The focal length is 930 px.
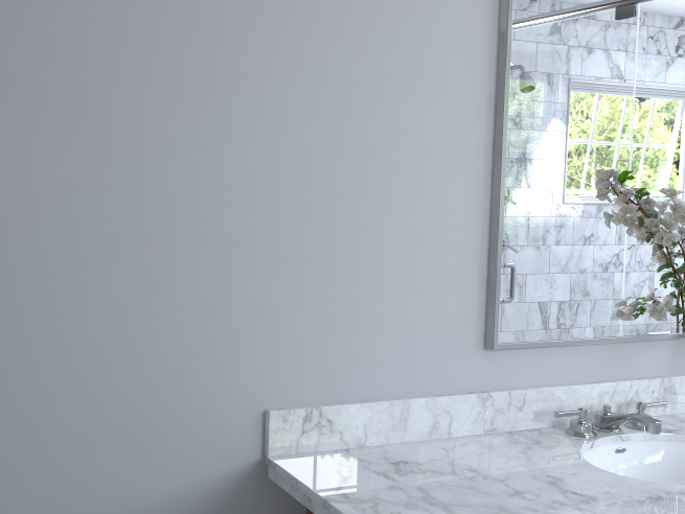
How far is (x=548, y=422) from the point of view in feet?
8.31

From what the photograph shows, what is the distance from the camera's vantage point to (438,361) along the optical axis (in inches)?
93.5

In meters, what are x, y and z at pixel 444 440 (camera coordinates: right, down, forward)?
(0.26, 0.46, 2.37)

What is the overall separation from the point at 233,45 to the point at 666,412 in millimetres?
1636

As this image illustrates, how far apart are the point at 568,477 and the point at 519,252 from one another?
60 cm

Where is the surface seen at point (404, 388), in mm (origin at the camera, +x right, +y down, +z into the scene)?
(153, 327, 2335)

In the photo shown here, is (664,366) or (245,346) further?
(664,366)

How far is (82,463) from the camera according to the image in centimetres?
197

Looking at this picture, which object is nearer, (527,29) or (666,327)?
(527,29)

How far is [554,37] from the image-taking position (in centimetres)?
242

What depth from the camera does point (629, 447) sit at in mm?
2519

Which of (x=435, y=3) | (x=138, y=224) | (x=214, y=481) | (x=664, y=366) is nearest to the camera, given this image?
(x=138, y=224)

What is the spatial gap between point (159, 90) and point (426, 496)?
1028mm

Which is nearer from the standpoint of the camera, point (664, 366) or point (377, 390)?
point (377, 390)

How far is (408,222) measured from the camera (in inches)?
90.4

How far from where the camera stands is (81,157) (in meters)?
1.91

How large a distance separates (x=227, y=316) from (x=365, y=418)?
1.45 ft

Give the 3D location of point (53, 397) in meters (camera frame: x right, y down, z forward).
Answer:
(-0.61, 0.30, 1.93)

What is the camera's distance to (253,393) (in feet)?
7.04

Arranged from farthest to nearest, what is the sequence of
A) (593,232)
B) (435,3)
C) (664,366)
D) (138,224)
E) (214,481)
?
(664,366) > (593,232) > (435,3) > (214,481) > (138,224)

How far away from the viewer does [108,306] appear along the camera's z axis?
6.45ft

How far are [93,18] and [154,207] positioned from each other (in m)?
0.42

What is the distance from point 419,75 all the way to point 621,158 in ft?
2.16
